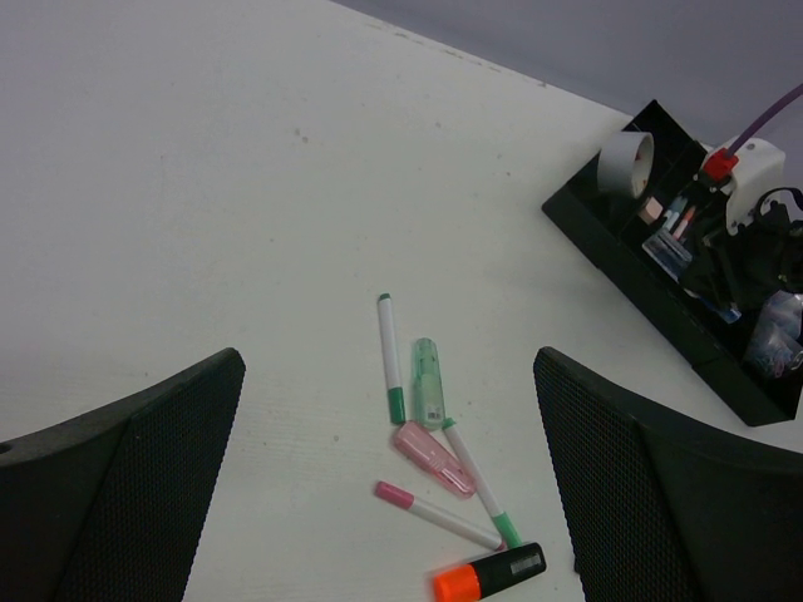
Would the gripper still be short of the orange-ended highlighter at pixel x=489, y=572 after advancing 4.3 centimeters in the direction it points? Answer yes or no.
no
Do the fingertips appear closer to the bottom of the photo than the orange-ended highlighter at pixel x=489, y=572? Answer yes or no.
no
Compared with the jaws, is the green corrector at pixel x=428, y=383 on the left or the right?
right
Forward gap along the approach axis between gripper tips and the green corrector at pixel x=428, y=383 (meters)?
roughly 0.163 meters
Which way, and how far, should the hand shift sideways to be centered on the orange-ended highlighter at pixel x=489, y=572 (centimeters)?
right 7.3 centimeters
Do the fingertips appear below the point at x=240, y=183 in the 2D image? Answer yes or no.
yes
